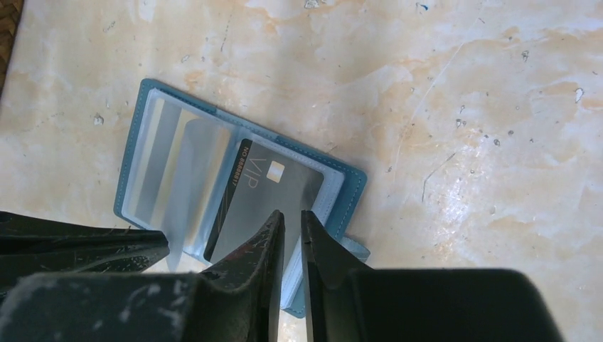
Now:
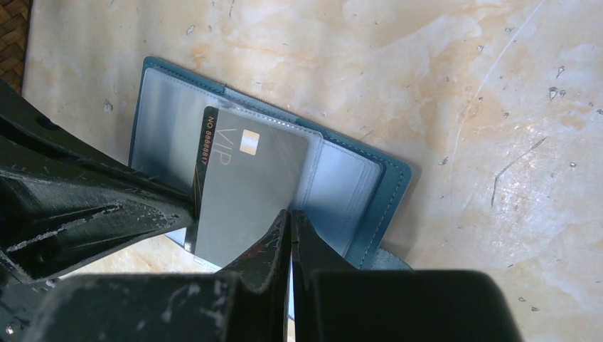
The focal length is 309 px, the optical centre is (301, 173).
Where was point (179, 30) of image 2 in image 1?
[174, 58]
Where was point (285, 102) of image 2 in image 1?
[267, 122]
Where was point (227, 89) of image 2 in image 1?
[218, 110]
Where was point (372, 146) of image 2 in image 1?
[337, 158]
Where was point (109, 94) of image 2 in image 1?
[100, 108]
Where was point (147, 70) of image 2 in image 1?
[149, 91]
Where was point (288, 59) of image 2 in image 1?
[270, 88]
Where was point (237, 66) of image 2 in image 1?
[227, 91]
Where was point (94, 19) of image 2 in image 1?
[88, 41]
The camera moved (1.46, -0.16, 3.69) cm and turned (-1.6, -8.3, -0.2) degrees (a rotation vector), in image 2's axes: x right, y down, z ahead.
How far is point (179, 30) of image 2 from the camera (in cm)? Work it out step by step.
Same point in image 1: (174, 58)
Lens distortion: small
Corrected for the turn = (174, 58) rotated by (1.6, 8.3, 0.2) degrees = (223, 53)
Disparity in x = 223 - 179 = 44 px
Pixels from centre = 223 - 301 = -78 px
Depth = (focal length * move right - pixels from centre * move ahead) / disparity = (309 * 1.46 - (-78) * 3.69) / 44 = (451.14 - (-287.82)) / 44 = 738.96 / 44 = 16.8 cm
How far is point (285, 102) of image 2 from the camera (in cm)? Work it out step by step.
Same point in image 1: (267, 122)
Lens distortion: small
Corrected for the turn = (267, 122) rotated by (1.6, 8.3, 0.2) degrees = (312, 113)
Disparity in x = 312 - 285 = 27 px
Pixels from centre = 312 - 301 = 11 px
Depth = (focal length * move right - pixels from centre * move ahead) / disparity = (309 * 1.46 - 11 * 3.69) / 27 = (451.14 - 40.59) / 27 = 410.55 / 27 = 15.2 cm
